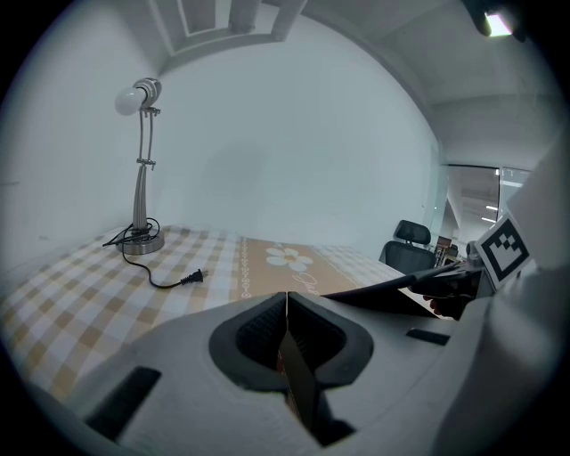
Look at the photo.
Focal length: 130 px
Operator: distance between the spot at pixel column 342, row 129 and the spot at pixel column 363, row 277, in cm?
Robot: 73.0 centimetres.
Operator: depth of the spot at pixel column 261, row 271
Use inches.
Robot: 13.8 inches.
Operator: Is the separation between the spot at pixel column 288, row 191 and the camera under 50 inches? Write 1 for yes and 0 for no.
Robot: 1
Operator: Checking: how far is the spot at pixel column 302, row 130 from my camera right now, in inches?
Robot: 21.3 inches.
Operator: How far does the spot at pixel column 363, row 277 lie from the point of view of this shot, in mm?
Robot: 416 millimetres.
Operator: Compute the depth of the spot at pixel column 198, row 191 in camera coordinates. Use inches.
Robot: 18.7 inches.
